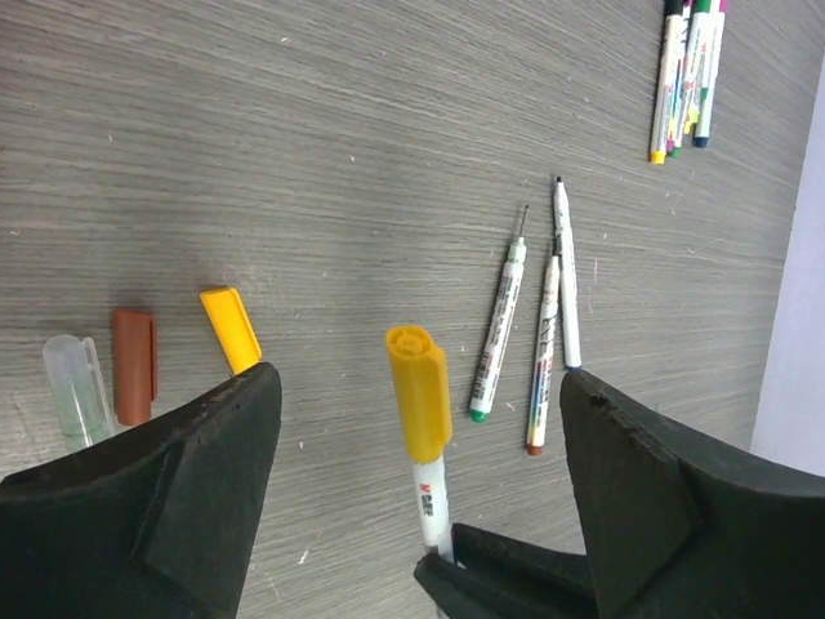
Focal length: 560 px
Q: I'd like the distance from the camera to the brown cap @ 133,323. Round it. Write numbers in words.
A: Nineteen centimetres
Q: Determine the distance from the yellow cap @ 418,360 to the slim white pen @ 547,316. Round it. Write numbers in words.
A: Twenty-two centimetres
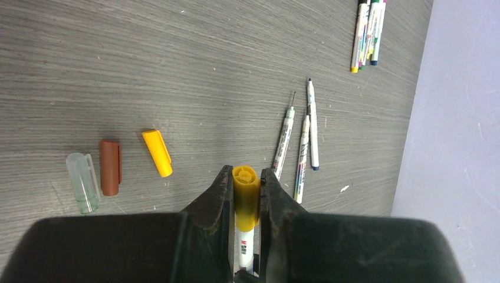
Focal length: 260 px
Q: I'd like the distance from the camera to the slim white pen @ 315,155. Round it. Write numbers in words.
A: Thirty-six centimetres
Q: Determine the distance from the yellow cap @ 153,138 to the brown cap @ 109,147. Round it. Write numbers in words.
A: Three centimetres
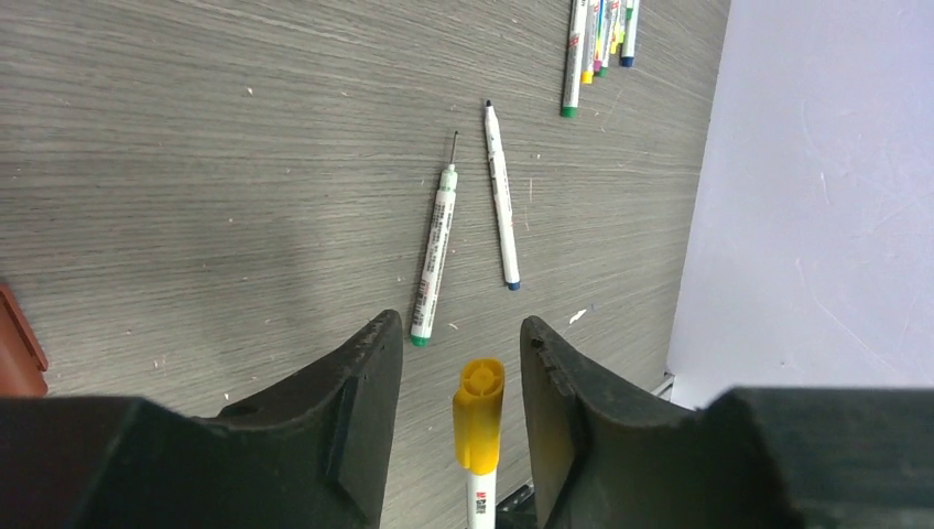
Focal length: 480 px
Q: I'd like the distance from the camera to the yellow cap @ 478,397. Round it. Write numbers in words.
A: Thirteen centimetres
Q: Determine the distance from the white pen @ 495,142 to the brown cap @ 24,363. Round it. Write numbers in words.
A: Twenty-four centimetres
